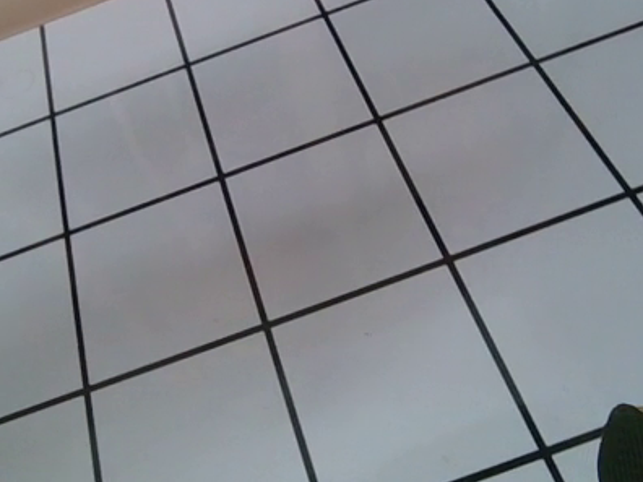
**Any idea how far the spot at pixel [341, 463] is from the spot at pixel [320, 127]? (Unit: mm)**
193

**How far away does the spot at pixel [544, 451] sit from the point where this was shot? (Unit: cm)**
28.9

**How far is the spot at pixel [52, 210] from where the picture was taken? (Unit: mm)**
388

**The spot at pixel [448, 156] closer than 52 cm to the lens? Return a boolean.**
true

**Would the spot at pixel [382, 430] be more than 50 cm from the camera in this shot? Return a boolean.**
false

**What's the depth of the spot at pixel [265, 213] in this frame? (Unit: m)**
0.366

